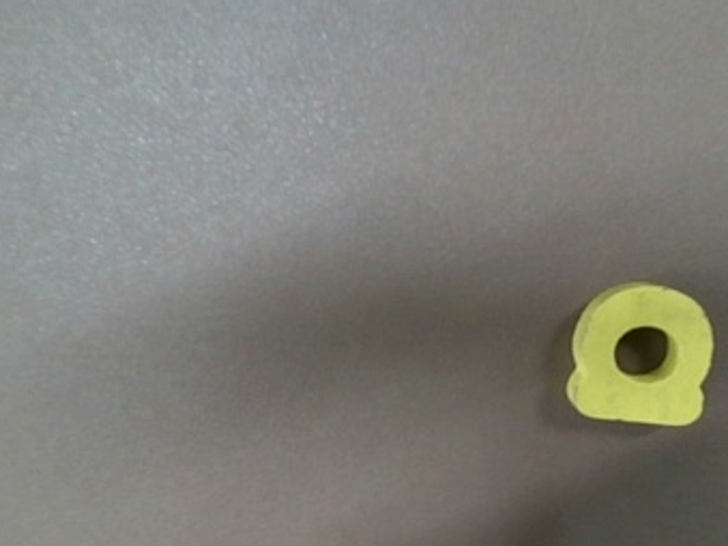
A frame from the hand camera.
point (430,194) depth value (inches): 6.1
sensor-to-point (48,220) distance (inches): 6.1
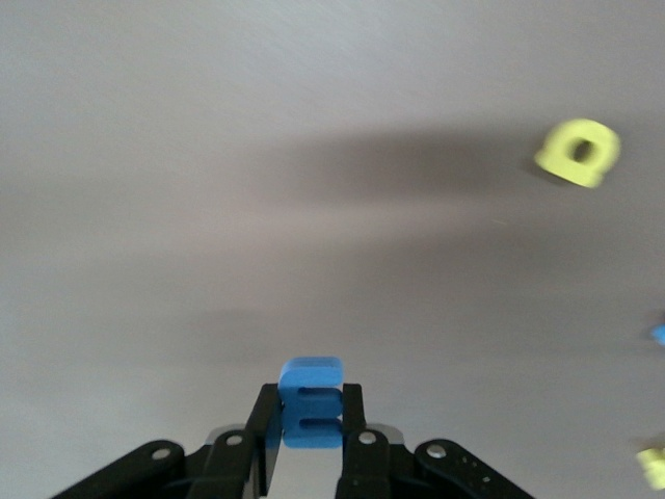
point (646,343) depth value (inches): 8.2
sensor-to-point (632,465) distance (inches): 9.5
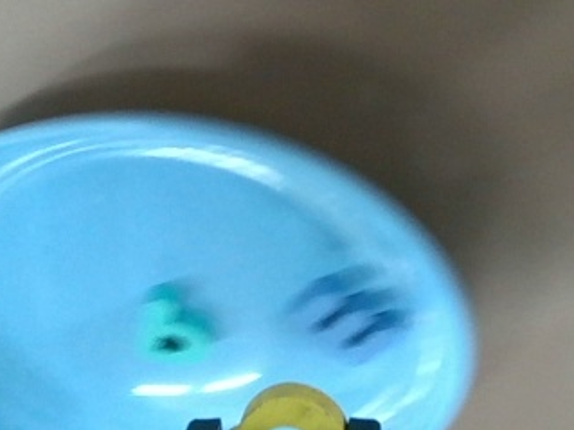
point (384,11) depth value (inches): 7.0
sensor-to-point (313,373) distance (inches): 10.3
